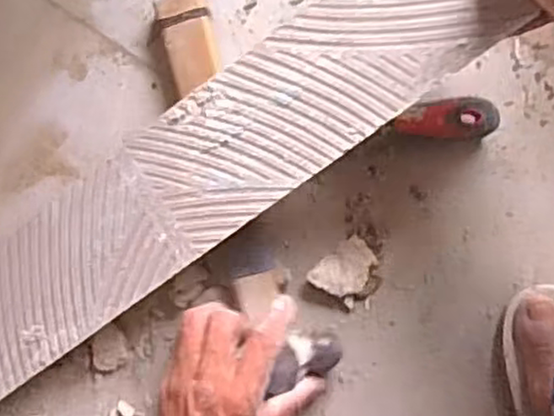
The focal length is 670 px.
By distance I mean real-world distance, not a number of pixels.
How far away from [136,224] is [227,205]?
6.6cm

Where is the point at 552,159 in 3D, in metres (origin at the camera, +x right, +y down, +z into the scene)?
(0.201, -0.038, 0.522)

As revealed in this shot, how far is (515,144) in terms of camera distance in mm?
522

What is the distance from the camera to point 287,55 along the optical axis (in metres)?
0.444

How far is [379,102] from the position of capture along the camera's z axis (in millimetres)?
442

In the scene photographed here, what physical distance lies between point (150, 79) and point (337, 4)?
0.167 meters

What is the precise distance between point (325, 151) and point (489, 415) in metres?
0.229

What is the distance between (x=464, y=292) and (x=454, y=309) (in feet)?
0.047

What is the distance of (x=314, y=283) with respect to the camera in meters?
0.509

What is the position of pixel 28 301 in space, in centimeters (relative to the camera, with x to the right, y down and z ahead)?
(-18.2, 6.8, 48.1)

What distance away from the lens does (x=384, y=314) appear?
523mm

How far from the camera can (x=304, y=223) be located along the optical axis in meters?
0.519

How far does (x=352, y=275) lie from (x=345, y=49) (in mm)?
169

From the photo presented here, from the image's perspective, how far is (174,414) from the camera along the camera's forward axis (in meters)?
0.460

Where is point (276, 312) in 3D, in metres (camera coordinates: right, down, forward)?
(-0.003, 0.070, 0.474)

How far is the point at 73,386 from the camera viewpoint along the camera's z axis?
514mm

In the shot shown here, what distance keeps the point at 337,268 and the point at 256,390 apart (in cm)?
11.1

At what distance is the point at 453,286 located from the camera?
0.524m
